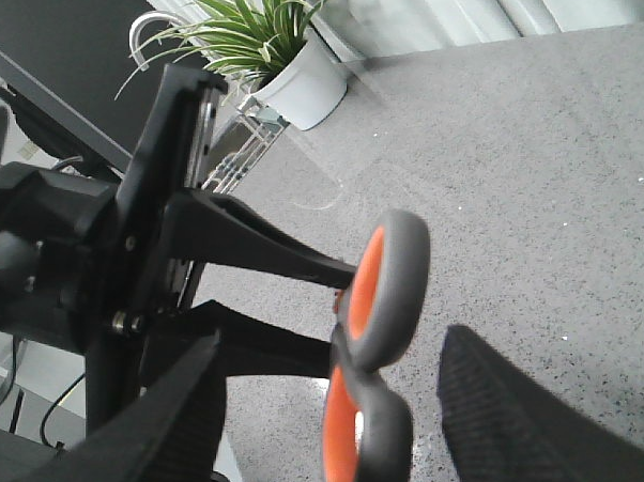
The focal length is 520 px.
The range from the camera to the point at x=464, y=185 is 23.0 inches.
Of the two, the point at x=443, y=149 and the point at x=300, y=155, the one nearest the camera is the point at x=443, y=149.
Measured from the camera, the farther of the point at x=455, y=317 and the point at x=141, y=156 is the point at x=455, y=317.
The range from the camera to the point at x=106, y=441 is 3.0 inches.
